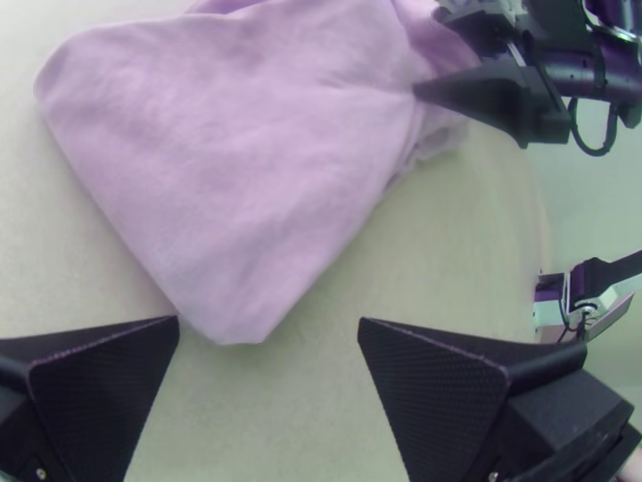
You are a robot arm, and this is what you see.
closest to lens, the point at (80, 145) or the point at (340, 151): The point at (80, 145)
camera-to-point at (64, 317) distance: 7.4 cm
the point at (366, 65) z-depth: 14.9 cm
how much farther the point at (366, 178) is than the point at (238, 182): 3.0 cm
